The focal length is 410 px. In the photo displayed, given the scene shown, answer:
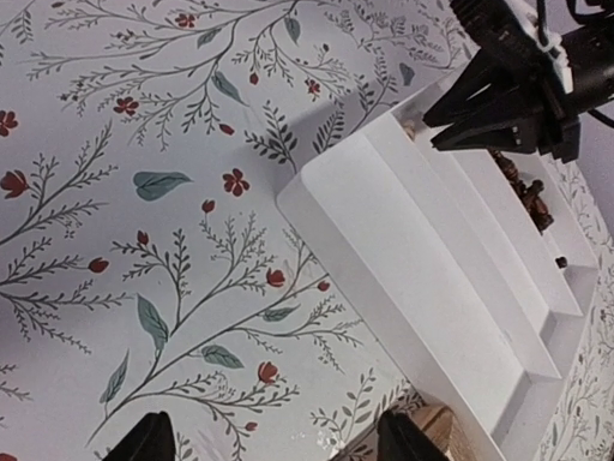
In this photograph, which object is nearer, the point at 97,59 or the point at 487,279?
the point at 97,59

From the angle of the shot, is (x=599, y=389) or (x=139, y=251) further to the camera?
(x=599, y=389)

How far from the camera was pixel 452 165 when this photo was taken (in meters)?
0.340

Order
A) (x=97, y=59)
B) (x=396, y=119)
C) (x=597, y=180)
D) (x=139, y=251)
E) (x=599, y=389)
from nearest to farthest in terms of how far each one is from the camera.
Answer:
(x=139, y=251)
(x=97, y=59)
(x=396, y=119)
(x=599, y=389)
(x=597, y=180)

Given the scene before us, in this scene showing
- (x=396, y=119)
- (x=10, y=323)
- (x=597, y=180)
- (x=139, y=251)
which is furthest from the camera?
(x=597, y=180)

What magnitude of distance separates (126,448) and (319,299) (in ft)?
0.565

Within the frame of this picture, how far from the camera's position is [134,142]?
0.214 metres

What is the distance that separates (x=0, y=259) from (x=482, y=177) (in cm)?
35.9

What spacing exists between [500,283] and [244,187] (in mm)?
210

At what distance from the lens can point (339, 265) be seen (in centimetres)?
23.9

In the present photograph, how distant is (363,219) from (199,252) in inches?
4.48

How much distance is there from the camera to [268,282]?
0.226 metres

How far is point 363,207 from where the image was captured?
27.5 cm

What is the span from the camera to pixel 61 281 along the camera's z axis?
6.83 inches

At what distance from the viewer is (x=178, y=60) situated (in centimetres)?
24.5

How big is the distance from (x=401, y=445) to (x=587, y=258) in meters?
0.421

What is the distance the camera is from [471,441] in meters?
0.233

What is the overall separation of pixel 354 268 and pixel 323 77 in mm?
156

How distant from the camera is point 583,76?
21.7 cm

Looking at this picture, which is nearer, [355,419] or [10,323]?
[10,323]

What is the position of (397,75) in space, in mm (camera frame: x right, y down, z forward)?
(84, -141, 349)

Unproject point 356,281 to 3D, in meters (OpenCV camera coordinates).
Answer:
(0.029, 0.030, 0.237)

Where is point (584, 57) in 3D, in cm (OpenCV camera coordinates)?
(18.8, -11.3, 21.4)
